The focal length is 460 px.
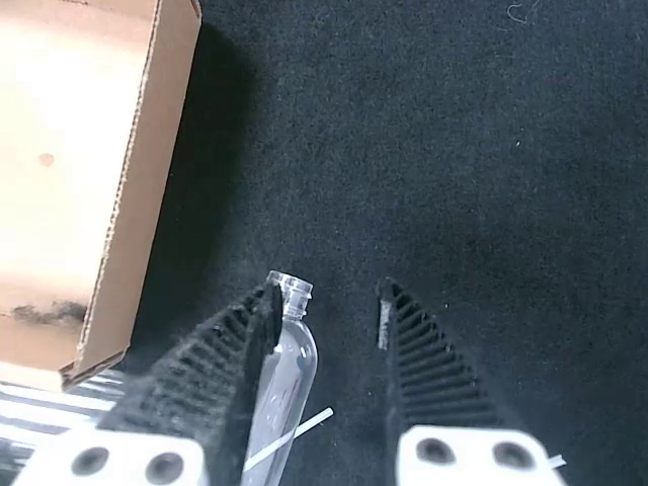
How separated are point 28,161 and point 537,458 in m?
0.211

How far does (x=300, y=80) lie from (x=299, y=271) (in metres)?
0.083

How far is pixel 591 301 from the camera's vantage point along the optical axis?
19.7cm

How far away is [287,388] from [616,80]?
0.639 ft

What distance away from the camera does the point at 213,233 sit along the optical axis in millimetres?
197

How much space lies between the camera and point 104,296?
0.504ft

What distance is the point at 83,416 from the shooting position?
0.192 m

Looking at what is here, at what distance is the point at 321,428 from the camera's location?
0.193m

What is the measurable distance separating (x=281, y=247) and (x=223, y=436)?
0.117m

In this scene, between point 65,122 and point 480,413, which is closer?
point 480,413

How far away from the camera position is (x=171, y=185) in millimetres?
198

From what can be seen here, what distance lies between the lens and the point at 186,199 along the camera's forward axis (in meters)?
0.198

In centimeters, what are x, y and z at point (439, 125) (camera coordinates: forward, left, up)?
(20.0, -5.3, 4.8)

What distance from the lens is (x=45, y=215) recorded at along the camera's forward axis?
0.195 m

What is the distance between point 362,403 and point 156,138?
13.4cm

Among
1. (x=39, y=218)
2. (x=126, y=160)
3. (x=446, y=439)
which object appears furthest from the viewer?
(x=39, y=218)

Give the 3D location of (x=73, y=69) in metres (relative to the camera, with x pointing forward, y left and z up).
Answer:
(0.199, 0.105, 0.072)

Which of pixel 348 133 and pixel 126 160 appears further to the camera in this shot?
pixel 348 133

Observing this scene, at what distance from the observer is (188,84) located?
200 millimetres

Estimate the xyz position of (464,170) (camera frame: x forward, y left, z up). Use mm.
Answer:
(199, -63, 28)

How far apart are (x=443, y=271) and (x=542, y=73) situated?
3.82 inches

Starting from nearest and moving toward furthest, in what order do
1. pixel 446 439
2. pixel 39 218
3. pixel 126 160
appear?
1. pixel 446 439
2. pixel 126 160
3. pixel 39 218

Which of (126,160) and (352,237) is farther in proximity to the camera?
(352,237)
